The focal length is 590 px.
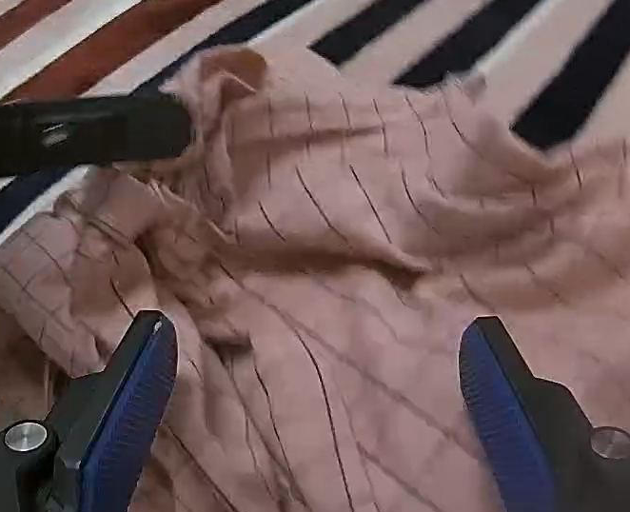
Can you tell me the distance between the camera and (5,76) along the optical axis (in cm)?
39.9

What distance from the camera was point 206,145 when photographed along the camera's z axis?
19.2cm

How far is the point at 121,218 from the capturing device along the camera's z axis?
0.584ft

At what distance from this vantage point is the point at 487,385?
0.098 m

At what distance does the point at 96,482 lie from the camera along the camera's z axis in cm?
7.3

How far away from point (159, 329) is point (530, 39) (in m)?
0.294

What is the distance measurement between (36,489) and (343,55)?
0.308 meters

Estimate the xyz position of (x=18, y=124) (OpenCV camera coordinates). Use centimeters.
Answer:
(-7.1, -3.0, 12.5)

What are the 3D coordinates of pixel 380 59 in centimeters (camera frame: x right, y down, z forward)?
(3.8, -11.3, 32.3)

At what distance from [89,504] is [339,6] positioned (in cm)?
36.6

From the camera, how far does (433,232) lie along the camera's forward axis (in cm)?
15.8

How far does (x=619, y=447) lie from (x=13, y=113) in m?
0.141

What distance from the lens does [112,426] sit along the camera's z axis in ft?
0.267

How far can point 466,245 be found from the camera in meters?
0.156

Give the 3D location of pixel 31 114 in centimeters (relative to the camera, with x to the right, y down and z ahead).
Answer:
(-6.9, -3.3, 12.8)

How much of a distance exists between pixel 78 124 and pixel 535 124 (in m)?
0.218

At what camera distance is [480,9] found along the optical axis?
34.2cm
